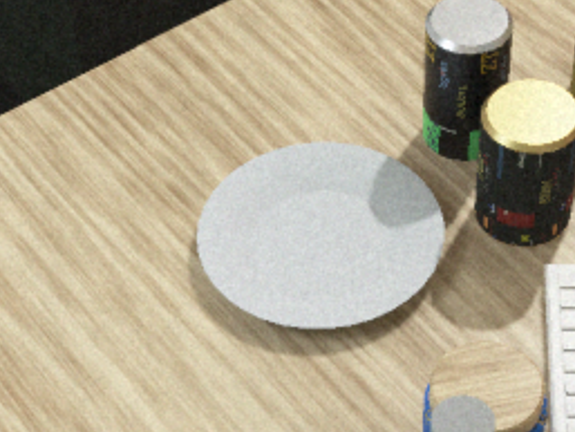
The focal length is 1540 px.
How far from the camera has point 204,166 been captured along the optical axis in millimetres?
1245

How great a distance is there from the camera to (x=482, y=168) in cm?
114.0

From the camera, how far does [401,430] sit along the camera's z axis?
3.494ft

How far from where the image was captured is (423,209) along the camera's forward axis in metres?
1.184

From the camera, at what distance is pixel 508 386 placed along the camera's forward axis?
93.8cm

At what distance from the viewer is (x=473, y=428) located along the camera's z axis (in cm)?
70.5

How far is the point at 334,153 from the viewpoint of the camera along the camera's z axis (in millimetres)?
1228

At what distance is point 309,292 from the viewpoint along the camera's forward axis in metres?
1.148

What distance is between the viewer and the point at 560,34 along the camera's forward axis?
1.329m

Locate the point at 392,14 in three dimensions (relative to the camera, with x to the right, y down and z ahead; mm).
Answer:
(92, -175, 1357)
